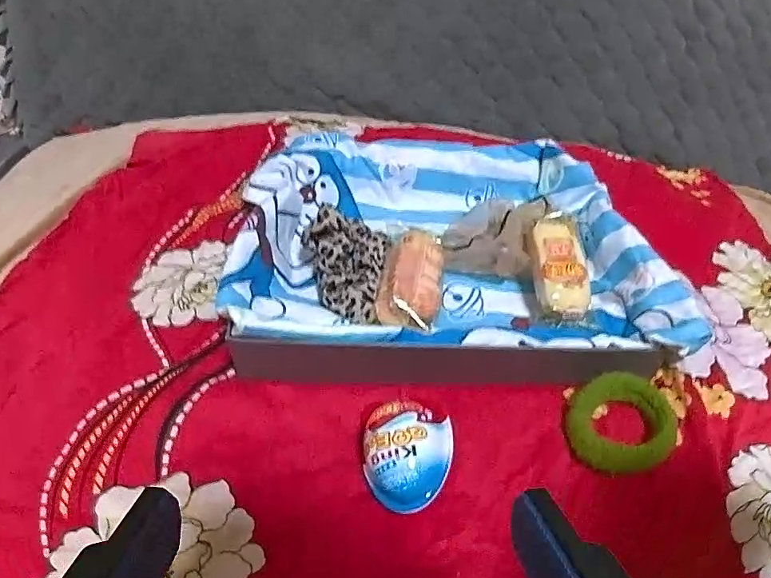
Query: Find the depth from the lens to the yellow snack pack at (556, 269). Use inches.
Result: 13.2
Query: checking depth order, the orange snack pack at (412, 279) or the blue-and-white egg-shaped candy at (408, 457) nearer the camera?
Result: blue-and-white egg-shaped candy
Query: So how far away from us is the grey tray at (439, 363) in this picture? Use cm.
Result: 31.0
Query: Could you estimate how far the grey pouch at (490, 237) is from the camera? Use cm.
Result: 35.7
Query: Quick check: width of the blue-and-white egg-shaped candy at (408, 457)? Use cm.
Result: 4.8
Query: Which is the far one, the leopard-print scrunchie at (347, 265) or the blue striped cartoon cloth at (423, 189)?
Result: blue striped cartoon cloth
